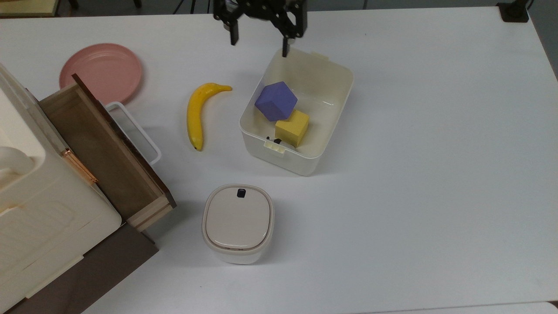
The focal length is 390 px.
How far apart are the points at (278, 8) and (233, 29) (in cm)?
9.6
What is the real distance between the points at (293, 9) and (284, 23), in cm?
3.1
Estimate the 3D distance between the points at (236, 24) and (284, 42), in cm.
9.1
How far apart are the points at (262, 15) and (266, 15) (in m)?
0.012
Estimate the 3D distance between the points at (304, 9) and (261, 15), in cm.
6.7
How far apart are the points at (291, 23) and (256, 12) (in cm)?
6.0
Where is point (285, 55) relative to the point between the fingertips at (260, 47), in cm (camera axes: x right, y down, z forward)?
4.3, 1.7, -1.8
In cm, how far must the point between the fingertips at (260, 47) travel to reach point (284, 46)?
5.1
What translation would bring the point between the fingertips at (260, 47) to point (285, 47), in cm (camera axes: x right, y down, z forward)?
4.3, 0.8, -2.9
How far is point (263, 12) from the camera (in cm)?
58.5
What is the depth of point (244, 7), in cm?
58.8
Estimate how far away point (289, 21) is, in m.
0.613
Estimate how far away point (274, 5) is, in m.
0.578
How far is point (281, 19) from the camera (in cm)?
59.8
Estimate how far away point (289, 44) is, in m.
0.629
